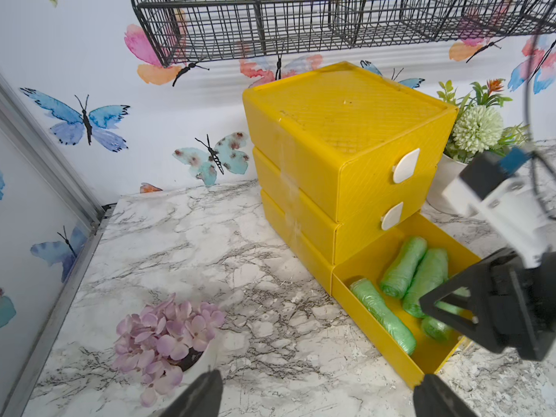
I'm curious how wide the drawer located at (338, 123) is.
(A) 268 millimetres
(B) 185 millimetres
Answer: A
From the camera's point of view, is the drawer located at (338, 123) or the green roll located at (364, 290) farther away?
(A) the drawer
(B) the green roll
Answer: B
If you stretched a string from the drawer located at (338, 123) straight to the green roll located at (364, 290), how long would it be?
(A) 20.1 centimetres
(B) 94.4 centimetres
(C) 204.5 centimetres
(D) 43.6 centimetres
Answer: A
